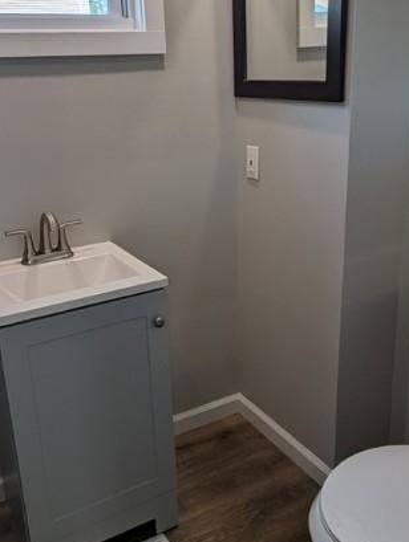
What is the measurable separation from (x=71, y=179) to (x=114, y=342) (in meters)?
0.61

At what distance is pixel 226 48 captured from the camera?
6.42ft

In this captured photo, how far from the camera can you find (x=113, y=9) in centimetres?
180

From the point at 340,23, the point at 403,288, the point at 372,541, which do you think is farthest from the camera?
the point at 403,288

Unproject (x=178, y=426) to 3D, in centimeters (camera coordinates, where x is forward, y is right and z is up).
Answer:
(230, -11, -65)

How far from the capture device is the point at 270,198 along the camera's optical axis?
77.7 inches

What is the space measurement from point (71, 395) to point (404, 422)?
1.20 m

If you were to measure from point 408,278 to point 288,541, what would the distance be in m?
0.94

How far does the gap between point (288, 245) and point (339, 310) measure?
1.01 feet

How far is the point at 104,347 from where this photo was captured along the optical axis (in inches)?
59.2

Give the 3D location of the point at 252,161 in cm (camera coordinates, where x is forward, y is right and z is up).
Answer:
(202, 18, 42)

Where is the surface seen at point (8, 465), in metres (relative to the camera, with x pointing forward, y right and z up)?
(1.67, -0.60, -0.59)

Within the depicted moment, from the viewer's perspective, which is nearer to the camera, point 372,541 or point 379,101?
point 372,541

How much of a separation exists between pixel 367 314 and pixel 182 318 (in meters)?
0.73

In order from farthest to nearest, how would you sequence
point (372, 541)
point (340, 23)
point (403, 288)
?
1. point (403, 288)
2. point (340, 23)
3. point (372, 541)

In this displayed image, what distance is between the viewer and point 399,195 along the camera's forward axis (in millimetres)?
1744

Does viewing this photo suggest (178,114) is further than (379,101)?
Yes

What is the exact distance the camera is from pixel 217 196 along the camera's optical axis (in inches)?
83.4

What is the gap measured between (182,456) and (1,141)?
4.49ft

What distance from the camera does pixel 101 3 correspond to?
70.3 inches

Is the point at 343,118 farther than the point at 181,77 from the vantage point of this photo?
No

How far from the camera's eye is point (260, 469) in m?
2.09

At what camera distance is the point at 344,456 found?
1.94 meters
